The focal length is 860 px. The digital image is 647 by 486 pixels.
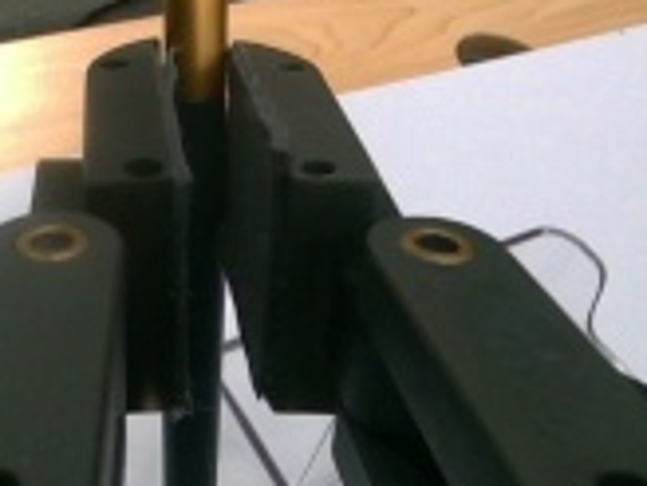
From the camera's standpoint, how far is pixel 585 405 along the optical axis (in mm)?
66

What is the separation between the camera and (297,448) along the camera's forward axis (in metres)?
0.217

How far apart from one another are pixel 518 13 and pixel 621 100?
9.9 centimetres

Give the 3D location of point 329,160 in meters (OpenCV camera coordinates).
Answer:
(0.000, -0.008, 0.087)

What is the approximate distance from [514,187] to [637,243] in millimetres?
48

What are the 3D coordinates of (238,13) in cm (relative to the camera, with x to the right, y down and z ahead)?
(-4.4, -11.7, 43.5)

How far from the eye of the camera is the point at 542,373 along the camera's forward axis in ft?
0.226

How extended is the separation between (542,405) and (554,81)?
1.234 feet

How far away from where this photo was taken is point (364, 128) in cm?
36.4

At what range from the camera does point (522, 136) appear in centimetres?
38.6

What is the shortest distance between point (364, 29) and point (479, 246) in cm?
38.5

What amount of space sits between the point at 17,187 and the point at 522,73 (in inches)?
9.52

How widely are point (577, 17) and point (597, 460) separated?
18.93 inches

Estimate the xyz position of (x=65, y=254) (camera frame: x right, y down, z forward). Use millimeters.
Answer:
(-23, 1, 75)

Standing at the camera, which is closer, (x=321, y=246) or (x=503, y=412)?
(x=503, y=412)

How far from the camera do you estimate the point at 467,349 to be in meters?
0.070

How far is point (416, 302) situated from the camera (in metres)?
0.075

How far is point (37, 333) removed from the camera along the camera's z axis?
65 mm

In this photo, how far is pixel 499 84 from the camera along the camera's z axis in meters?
0.407
